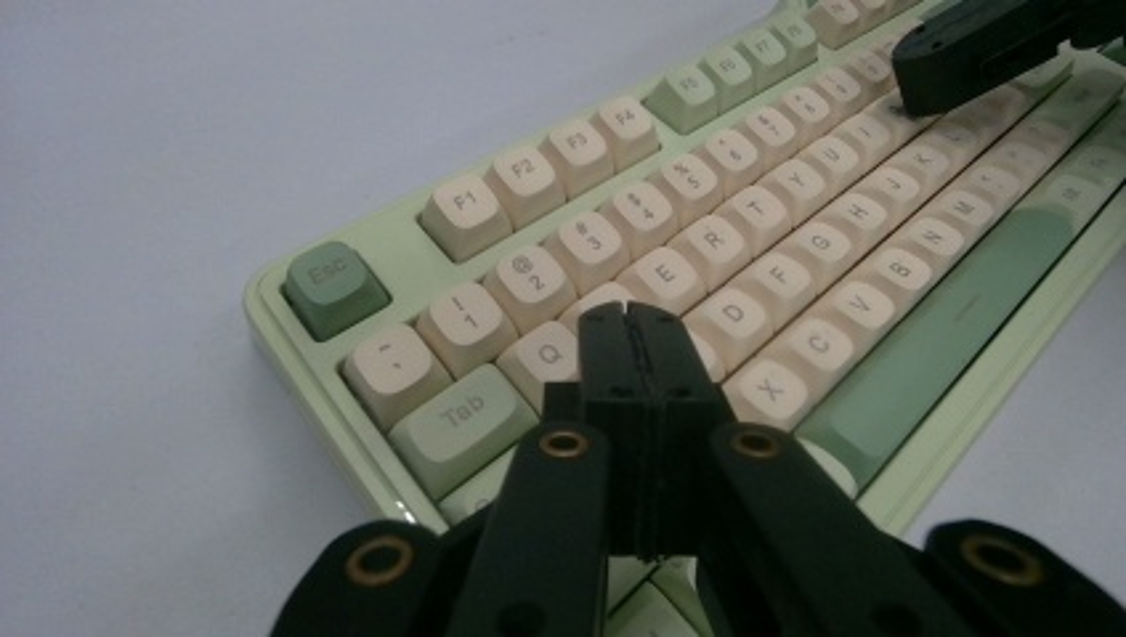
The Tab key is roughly 1.7 cm across.
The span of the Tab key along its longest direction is 2.6 cm.
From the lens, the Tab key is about 11.9 cm away.
